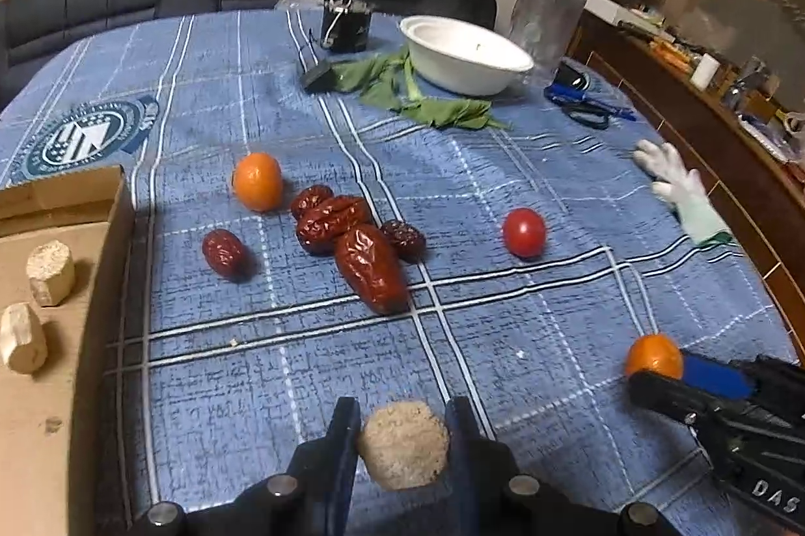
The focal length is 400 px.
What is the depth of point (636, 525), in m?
0.060
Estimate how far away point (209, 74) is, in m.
0.316
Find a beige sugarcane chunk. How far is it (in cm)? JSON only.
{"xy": [403, 453], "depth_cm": 10.1}
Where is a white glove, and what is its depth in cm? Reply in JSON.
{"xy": [684, 188], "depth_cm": 32.1}
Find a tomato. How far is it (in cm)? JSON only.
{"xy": [522, 233], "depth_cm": 23.4}
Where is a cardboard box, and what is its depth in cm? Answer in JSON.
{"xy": [114, 248], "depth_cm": 16.4}
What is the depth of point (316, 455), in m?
0.089
